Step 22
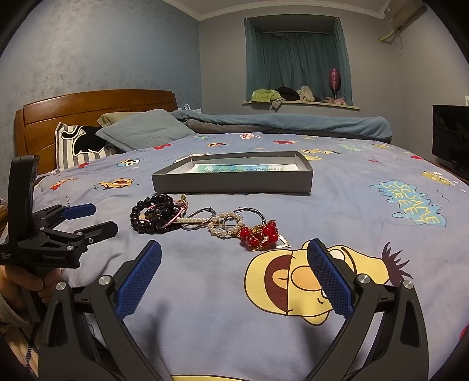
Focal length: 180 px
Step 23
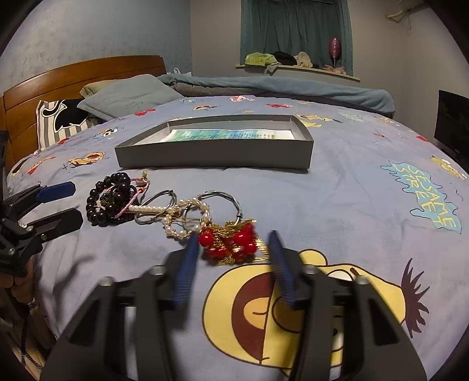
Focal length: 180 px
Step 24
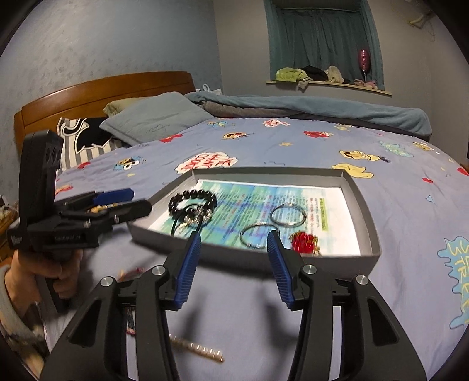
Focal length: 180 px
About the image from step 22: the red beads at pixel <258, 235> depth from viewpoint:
7 inches
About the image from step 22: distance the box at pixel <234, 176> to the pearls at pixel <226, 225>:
4 inches
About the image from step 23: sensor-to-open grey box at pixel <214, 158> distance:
9 inches
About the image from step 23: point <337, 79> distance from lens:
64 inches
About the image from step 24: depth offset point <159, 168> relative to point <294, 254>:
15 inches
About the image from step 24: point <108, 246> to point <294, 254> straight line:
10 inches
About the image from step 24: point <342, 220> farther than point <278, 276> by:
4 inches
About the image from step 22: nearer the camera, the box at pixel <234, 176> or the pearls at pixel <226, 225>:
the pearls
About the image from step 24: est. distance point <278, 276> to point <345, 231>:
6 inches
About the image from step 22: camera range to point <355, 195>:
9 inches
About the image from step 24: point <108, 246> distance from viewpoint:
8 inches
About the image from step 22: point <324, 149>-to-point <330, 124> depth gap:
16 inches
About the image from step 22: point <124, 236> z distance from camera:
8 inches
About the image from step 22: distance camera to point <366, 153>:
21 inches
